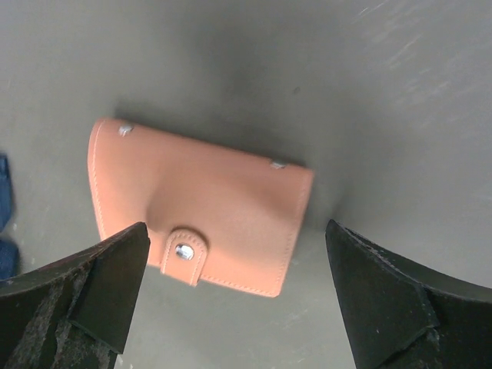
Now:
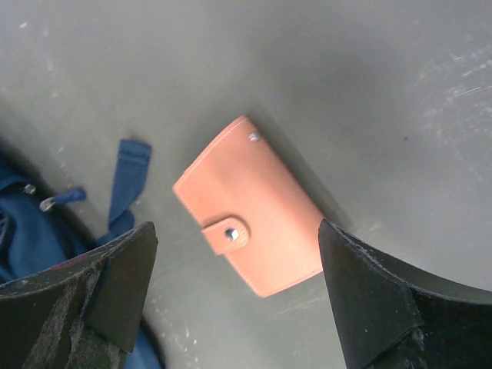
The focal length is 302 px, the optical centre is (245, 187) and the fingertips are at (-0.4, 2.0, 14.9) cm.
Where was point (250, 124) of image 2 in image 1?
[114, 121]
